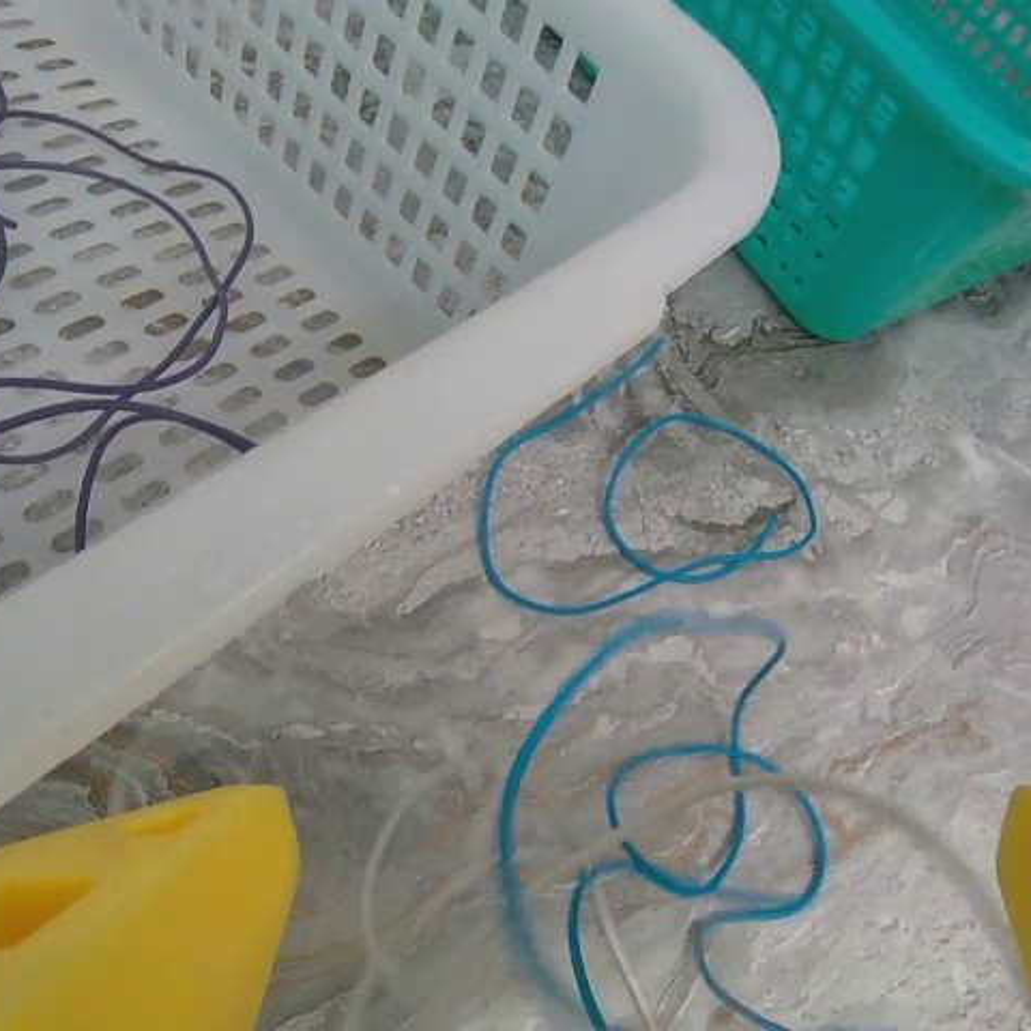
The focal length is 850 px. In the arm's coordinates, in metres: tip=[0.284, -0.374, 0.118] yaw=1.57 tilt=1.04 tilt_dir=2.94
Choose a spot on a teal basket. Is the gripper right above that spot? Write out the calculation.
Teal basket: pixel (963, 138)
Where the gripper would land: (496, 931)
Error right in the picture ≈ 0.071 m
Error up in the picture ≈ 0.146 m
Picture right, in the arm's axes = (cos(yaw), sin(yaw)) = (cos(1.57), sin(1.57)) = (0.001, 1.000)
Picture up, in the arm's axes = (-sin(yaw), cos(yaw)) = (-1.000, 0.001)
Move = error right × picture right + error up × picture up = 0.071 × (0.001, 1.000) + 0.146 × (-1.000, 0.001) = (-0.146, 0.071) m
Target = tip + move = (0.284, -0.374) + (-0.146, 0.071) = (0.138, -0.303) m
Distance to move = √((-0.146)² + 0.071²) = 0.162 m
Lined up (within 0.02 m)? 0.162 ≥ 0.02, so no
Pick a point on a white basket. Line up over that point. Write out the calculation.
White basket: pixel (434, 155)
Where the gripper would land: (496, 931)
Error right in the picture ≈ -0.039 m
Error up in the picture ≈ 0.169 m
Picture right, in the arm's axes = (cos(yaw), sin(yaw)) = (cos(1.57), sin(1.57)) = (0.001, 1.000)
Picture up, in the arm's axes = (-sin(yaw), cos(yaw)) = (-1.000, 0.001)
Move = error right × picture right + error up × picture up = -0.039 × (0.001, 1.000) + 0.169 × (-1.000, 0.001) = (-0.169, -0.039) m
Target = tip + move = (0.284, -0.374) + (-0.169, -0.039) = (0.115, -0.413) m
Distance to move = √((-0.169)² + (-0.039)²) = 0.173 m
Already lined up (within 0.02 m)? 0.173 ≥ 0.02, so no
